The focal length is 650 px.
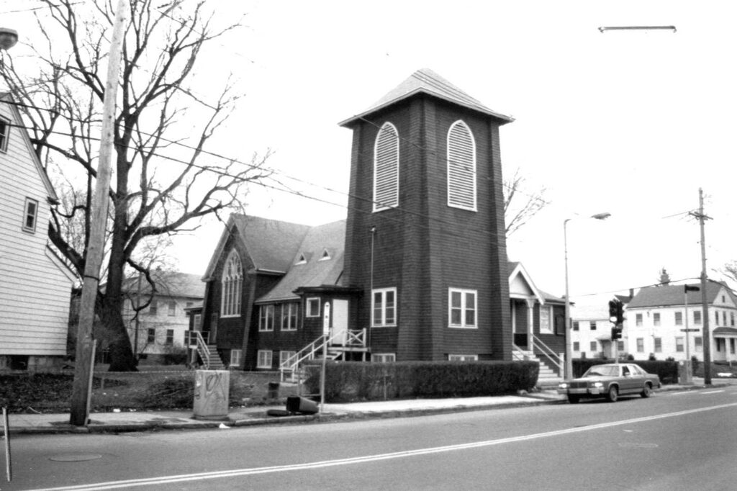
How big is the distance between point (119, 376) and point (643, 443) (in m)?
20.9

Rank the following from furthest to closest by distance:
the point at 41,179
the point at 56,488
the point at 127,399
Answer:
the point at 41,179 → the point at 127,399 → the point at 56,488

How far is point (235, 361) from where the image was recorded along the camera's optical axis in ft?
131

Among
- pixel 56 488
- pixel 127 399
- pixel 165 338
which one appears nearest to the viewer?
pixel 56 488

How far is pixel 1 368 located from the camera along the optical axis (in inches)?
960

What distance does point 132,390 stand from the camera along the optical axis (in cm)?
2131

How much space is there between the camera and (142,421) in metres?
15.0

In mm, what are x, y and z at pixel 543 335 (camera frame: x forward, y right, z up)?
(37125, 9913, -5130)

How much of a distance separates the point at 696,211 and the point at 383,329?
2287cm

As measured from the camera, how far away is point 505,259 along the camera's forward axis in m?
31.8

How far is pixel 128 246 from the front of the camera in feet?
102

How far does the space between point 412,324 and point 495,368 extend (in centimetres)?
430

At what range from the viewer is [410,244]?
29203mm

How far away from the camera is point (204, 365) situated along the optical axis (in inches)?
1582

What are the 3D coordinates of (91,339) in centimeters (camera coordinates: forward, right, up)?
(1451, -614, -208)

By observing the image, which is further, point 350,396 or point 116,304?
point 116,304

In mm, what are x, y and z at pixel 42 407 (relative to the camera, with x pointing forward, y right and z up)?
(16109, -8026, -3982)

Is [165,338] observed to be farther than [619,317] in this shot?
Yes

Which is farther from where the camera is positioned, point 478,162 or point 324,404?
point 478,162

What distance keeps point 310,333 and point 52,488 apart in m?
25.9

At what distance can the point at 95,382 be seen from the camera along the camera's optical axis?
22625 mm

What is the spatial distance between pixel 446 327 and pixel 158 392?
14.4 metres

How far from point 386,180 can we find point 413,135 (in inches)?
111
